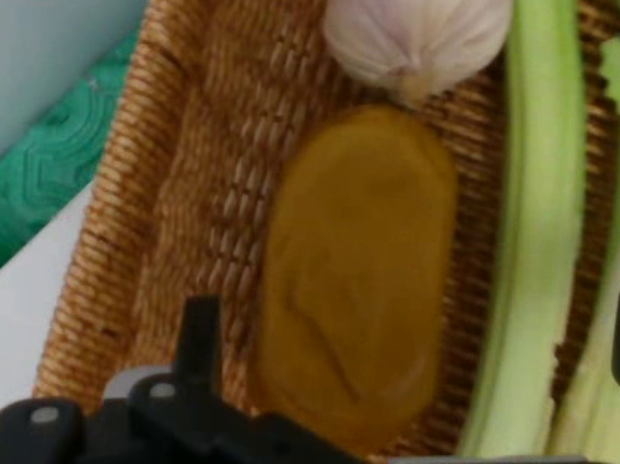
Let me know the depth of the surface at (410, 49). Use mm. 229
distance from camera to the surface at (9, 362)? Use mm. 288
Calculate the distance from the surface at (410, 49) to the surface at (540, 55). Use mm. 34
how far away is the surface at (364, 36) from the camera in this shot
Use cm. 23.1
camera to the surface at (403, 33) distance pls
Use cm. 22.7
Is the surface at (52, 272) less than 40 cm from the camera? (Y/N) Y.
